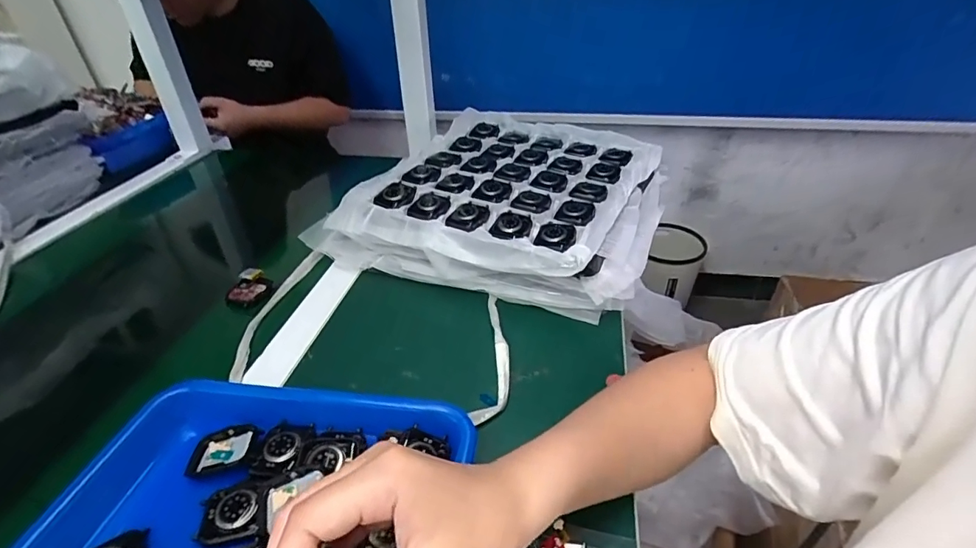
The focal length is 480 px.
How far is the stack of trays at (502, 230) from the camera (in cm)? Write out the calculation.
Edges: (315, 223), (629, 298)
True span: about 38.7 cm
Apparent span = sqrt((629 - 315)^2 + (298 - 223)^2) = 323 px
Distance = focal length * true span / apparent span = 480 * 38.7 / 323 = 57.5 cm
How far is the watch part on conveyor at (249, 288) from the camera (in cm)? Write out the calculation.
Edges: (261, 269), (235, 307)
True span: about 4.9 cm
Apparent span = sqrt((261 - 235)^2 + (307 - 269)^2) = 46 px
Distance = focal length * true span / apparent span = 480 * 4.9 / 46 = 51.1 cm
